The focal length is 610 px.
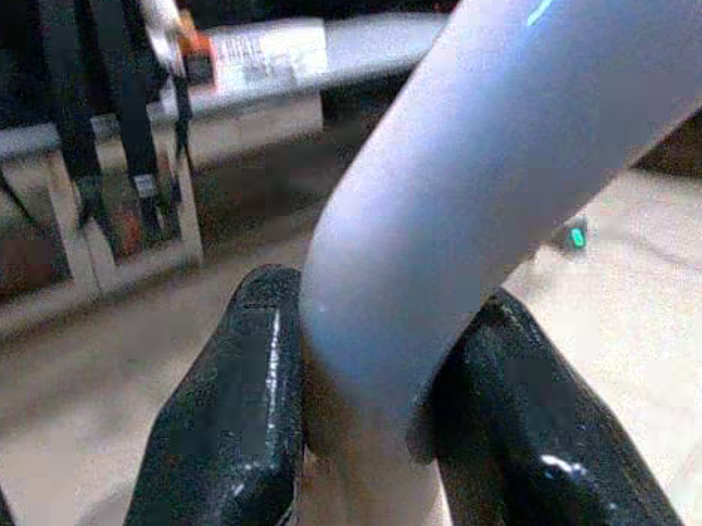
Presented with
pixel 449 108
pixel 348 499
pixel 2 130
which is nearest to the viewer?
pixel 449 108

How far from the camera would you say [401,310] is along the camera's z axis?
0.221 ft

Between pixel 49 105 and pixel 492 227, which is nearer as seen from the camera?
pixel 492 227

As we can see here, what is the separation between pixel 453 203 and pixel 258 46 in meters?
1.15

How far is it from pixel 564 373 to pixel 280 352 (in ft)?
0.10

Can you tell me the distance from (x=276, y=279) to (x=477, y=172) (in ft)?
0.09

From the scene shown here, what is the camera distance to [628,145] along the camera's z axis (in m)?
0.06

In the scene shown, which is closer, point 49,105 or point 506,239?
point 506,239

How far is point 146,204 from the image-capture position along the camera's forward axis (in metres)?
0.80

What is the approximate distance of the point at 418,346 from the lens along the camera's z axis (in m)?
0.07

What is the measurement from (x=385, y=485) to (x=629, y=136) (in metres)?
0.05

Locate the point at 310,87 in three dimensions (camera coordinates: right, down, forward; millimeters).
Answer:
(-67, -288, 972)

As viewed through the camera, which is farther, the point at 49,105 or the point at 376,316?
the point at 49,105

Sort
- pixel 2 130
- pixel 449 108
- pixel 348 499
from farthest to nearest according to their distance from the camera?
pixel 2 130 → pixel 348 499 → pixel 449 108

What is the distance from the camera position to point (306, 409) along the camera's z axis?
7.7 centimetres

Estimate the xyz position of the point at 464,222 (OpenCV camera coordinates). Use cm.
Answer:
(1.2, -0.4, 6.3)

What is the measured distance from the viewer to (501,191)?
0.204ft

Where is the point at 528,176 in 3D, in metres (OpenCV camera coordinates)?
(0.018, -0.009, 0.062)

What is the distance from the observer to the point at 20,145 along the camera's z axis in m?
0.75

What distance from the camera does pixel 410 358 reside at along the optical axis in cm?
7.0

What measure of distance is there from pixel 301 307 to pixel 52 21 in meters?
0.75

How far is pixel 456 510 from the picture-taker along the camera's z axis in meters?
0.07
